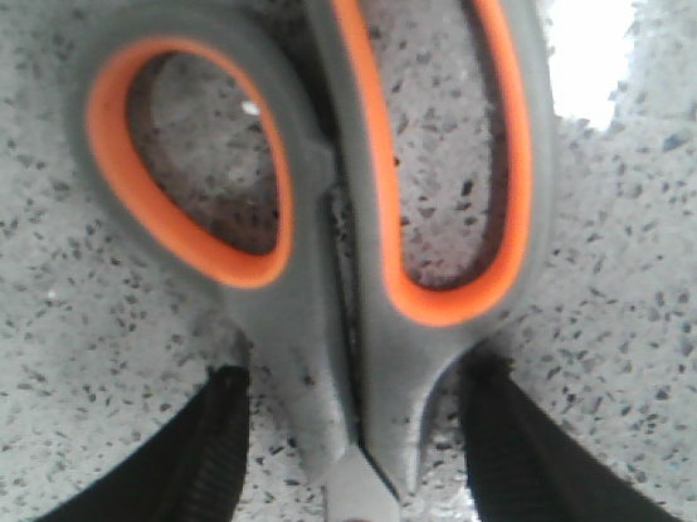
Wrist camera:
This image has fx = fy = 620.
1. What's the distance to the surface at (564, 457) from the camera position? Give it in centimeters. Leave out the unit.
8.5
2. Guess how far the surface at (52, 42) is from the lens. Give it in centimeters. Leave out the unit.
10.8
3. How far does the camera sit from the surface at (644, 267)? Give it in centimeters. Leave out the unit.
11.0
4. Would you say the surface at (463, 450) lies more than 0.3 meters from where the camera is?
no
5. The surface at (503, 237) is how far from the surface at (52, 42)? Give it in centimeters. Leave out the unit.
8.4
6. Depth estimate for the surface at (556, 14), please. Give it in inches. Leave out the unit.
3.8
